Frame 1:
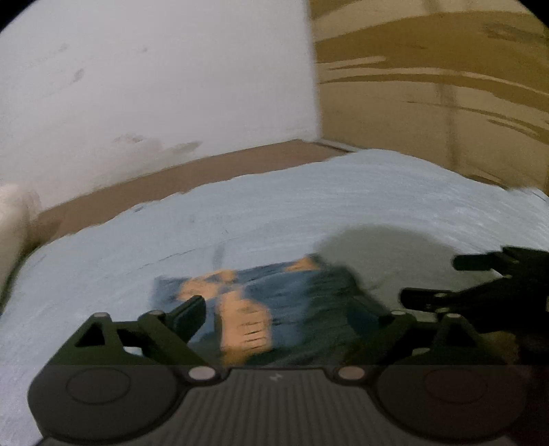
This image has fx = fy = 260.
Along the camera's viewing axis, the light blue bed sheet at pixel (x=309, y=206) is 46 centimeters out.
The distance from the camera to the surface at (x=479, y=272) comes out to 24 centimeters.
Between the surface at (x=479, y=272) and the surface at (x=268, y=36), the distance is 155 centimeters.
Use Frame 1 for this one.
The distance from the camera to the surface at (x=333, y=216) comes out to 42 centimeters.
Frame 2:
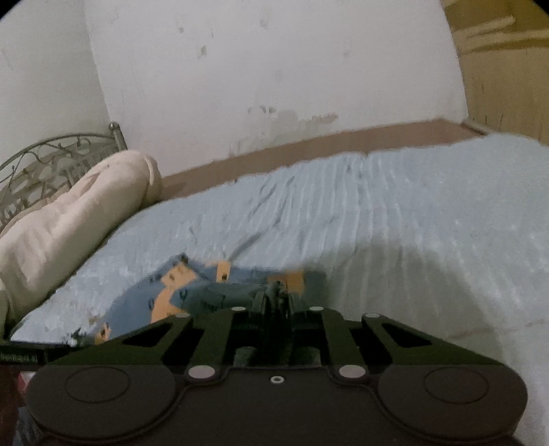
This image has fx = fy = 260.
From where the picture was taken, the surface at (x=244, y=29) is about 107 centimeters away.
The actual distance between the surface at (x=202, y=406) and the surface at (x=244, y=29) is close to 158 centimeters.
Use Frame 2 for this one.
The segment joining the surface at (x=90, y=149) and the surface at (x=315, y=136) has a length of 155 centimeters.
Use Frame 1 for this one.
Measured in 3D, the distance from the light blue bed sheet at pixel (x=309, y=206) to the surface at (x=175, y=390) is 43 centimeters.
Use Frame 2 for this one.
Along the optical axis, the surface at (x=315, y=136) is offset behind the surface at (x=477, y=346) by 116 centimeters.
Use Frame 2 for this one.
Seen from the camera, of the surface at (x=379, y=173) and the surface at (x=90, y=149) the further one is the surface at (x=90, y=149).
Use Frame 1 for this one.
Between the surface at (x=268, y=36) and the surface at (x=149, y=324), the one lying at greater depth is the surface at (x=268, y=36).
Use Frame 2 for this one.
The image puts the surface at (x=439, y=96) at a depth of 99 centimeters.
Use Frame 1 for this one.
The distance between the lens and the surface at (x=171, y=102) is 116 centimeters.
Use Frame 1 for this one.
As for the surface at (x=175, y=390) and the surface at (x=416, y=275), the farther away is the surface at (x=416, y=275).
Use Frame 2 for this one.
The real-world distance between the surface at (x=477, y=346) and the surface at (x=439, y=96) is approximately 139 centimeters.
